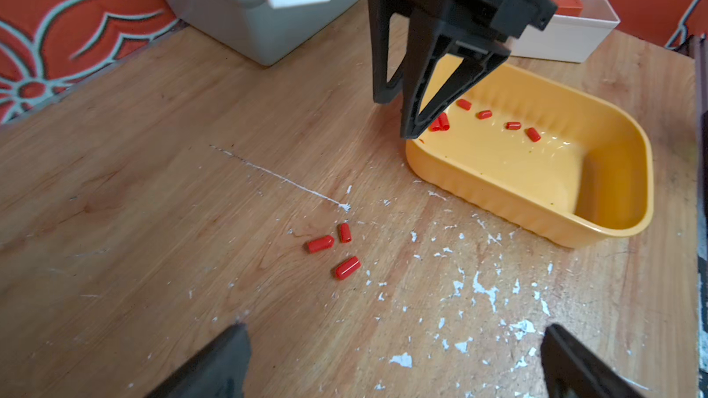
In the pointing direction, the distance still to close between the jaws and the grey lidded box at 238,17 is 32.0 cm.
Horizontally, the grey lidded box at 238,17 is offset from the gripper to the left.
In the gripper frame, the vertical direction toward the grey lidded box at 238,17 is up.
